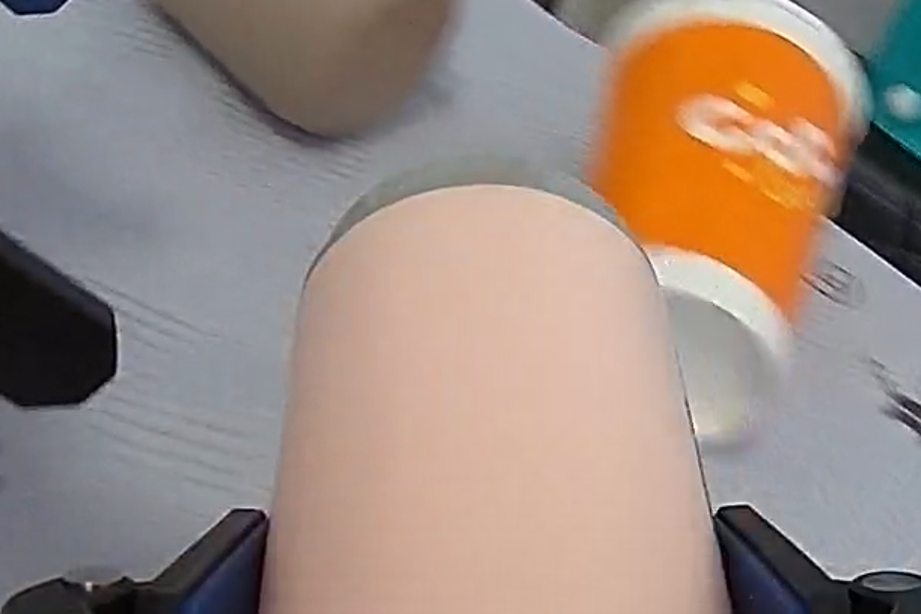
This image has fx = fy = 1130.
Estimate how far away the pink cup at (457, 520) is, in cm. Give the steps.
Physical size ≈ 5.0 cm
Endpoints: (270, 515), (711, 528)
Apparent size = sqrt((711 - 270)^2 + (528 - 515)^2) = 441 px
Distance from the camera = focal length * physical size / apparent size = 1130 * 5.0 / 441 = 12.8 cm
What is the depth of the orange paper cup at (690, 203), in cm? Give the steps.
Physical size ≈ 6.7 cm
Endpoints: (591, 170), (817, 245)
Apparent size = sqrt((817 - 591)^2 + (245 - 170)^2) = 238 px
Distance from the camera = focal length * physical size / apparent size = 1130 * 6.7 / 238 = 31.8 cm
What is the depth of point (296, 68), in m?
0.33
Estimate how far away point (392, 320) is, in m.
0.14
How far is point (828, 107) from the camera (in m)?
0.34
